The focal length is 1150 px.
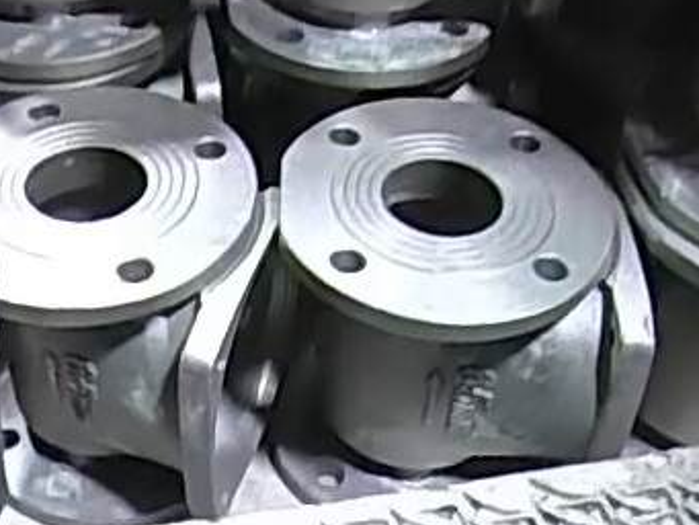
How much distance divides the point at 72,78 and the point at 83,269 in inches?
5.92

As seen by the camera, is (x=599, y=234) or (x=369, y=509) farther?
(x=599, y=234)

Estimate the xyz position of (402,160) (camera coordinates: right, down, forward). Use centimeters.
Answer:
(2.9, -5.6, 63.4)

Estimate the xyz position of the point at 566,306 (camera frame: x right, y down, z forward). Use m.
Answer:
(0.107, 0.022, 0.577)

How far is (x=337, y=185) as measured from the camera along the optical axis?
616 mm

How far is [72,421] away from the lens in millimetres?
643

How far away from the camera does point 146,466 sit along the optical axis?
26.58 inches

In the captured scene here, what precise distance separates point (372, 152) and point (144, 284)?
0.153 m

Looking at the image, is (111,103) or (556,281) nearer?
(556,281)

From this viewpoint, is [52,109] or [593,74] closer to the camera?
[52,109]

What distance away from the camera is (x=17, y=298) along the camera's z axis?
0.542m

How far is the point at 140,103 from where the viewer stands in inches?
25.34

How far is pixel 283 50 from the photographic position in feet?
2.183

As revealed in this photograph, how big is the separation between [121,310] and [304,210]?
0.113 m

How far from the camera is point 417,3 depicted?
0.658m

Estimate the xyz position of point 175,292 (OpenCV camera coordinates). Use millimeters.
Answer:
(-86, 15, 563)

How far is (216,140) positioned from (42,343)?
0.477 feet

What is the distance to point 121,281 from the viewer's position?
1.829 feet

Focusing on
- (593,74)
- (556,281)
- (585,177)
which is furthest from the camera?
(593,74)

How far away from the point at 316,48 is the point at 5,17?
18.3cm

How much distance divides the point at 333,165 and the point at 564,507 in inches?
9.32

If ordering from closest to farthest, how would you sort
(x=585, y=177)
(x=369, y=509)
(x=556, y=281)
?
(x=369, y=509), (x=556, y=281), (x=585, y=177)

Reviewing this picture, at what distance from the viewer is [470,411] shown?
62.7 centimetres
